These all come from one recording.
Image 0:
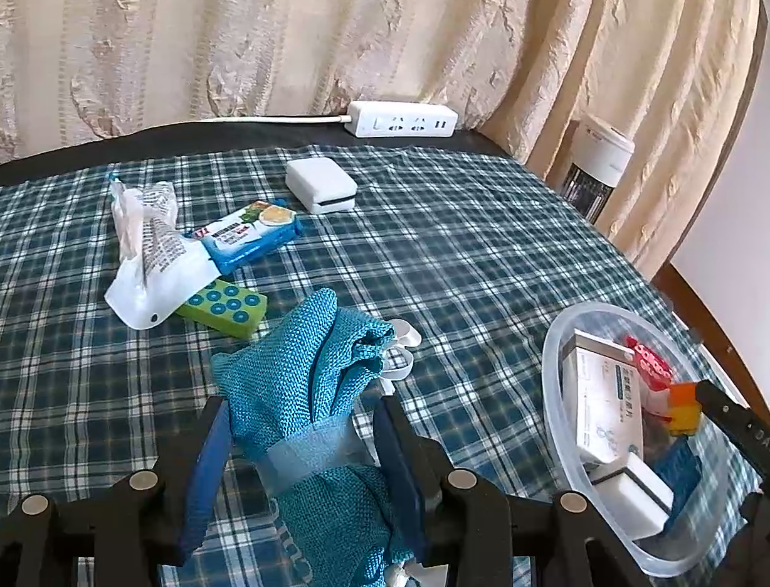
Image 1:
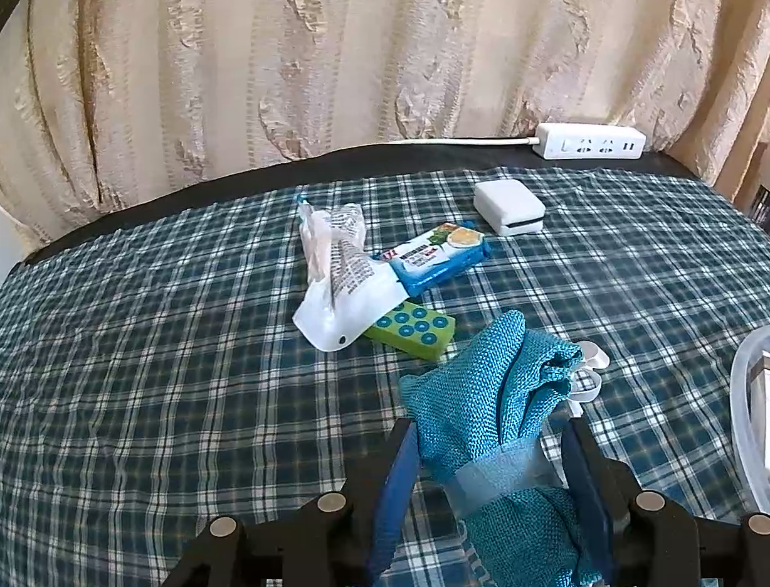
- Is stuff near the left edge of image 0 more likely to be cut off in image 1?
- no
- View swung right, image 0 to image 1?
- no
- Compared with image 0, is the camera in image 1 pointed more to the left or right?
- left
